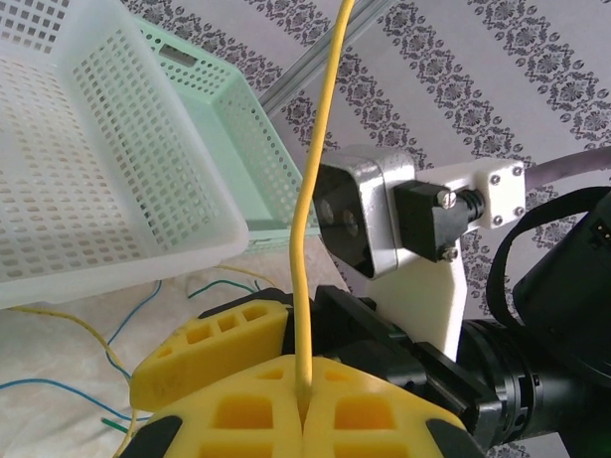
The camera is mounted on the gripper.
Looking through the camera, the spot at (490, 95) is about 0.676 metres away.
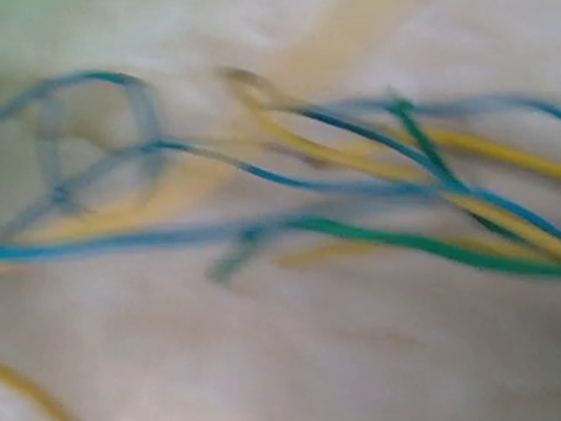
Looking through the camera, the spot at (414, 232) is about 0.171 metres away.
